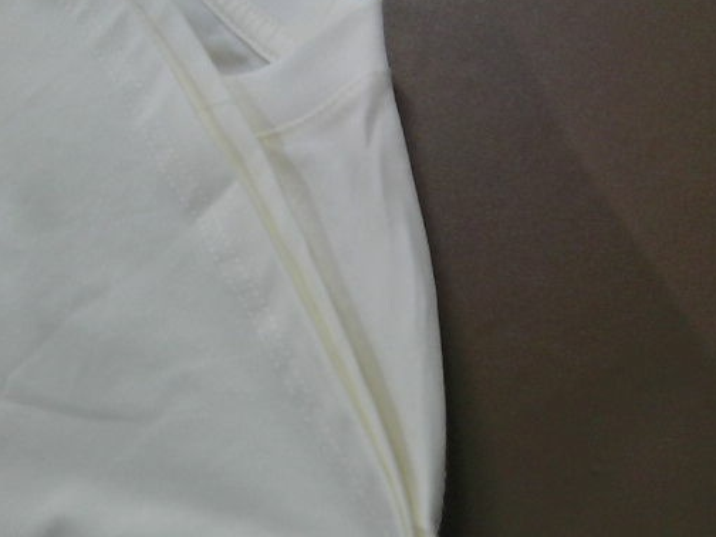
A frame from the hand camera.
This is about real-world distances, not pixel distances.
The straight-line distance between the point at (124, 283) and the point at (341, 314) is 7.5cm.
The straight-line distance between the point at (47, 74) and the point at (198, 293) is 9.0cm.
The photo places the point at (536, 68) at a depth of 19.7cm.
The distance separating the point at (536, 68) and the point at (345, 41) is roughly 5.9cm.
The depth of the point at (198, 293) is 21.1cm.
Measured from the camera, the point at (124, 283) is 21.6cm away.
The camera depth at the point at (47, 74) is 22.0cm.
